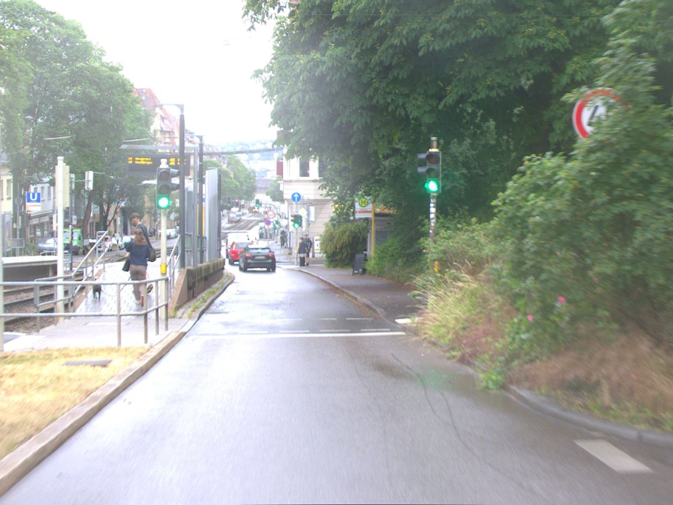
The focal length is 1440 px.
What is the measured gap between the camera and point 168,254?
105 feet

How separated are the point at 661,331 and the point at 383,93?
1947 cm

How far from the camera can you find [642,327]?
39.5ft

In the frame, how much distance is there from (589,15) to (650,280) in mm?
17965

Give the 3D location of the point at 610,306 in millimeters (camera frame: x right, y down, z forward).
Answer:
(2347, 455, 12306)

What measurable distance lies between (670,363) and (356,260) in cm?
6710

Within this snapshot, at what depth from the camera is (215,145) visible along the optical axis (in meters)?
45.7

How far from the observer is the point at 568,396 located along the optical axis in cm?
1309

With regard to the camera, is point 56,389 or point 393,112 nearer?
point 56,389

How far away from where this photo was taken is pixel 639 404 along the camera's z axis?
11.5 m

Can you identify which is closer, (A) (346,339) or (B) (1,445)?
(B) (1,445)

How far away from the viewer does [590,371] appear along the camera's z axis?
12438mm

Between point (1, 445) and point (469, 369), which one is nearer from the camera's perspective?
point (1, 445)

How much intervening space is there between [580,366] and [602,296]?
105 cm

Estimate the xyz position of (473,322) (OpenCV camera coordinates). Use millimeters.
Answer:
(1879, 947, 19680)

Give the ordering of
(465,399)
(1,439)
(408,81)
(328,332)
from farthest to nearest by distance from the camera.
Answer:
1. (408,81)
2. (328,332)
3. (465,399)
4. (1,439)

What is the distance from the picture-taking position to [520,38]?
33116 millimetres

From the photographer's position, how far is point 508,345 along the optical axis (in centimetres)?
1606

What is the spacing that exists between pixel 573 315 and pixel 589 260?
209cm

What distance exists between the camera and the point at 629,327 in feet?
41.3

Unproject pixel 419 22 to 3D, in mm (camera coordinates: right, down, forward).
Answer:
(1673, -4582, 28873)

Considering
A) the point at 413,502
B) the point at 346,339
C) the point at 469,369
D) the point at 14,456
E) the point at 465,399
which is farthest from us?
the point at 346,339

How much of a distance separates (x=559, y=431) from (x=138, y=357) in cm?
709
